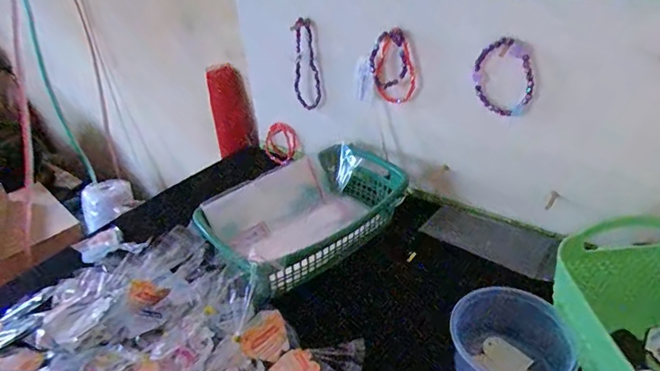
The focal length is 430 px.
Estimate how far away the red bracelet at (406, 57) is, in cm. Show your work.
Opposite edges: (386, 31), (400, 104)
Physical size ~ 9.1 cm
Size in the image = sqrt((400 - 386)**2 + (104 - 31)**2) = 74 px
Depth = focal length * physical size / size in the image = 430 * 9.1 / 74 = 52.9 cm
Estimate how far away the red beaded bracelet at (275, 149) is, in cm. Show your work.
Opposite edges: (281, 122), (281, 164)
Physical size ~ 7.1 cm
Size in the image = 164 - 122 = 42 px
Depth = focal length * physical size / size in the image = 430 * 7.1 / 42 = 72.7 cm
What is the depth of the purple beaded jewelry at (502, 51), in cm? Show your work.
Opposite edges: (503, 36), (504, 116)
Physical size ~ 8.5 cm
Size in the image = sqrt((504 - 503)**2 + (116 - 36)**2) = 80 px
Depth = focal length * physical size / size in the image = 430 * 8.5 / 80 = 45.7 cm
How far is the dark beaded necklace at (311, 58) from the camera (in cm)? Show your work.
Opposite edges: (299, 17), (310, 110)
Physical size ~ 13.1 cm
Size in the image = sqrt((310 - 299)**2 + (110 - 17)**2) = 94 px
Depth = focal length * physical size / size in the image = 430 * 13.1 / 94 = 59.9 cm
